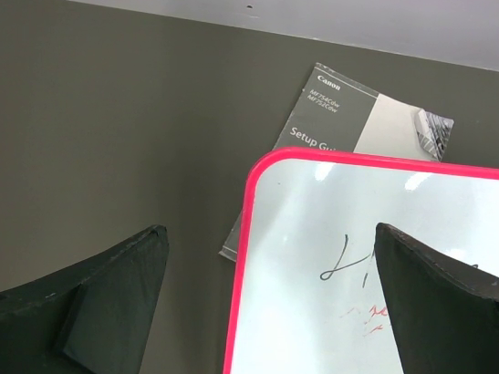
Sideways, where's the whiteboard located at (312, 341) compared to the fingertips in centimeters? Return JSON. Use signs: + is right. Answer: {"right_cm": 3.2}
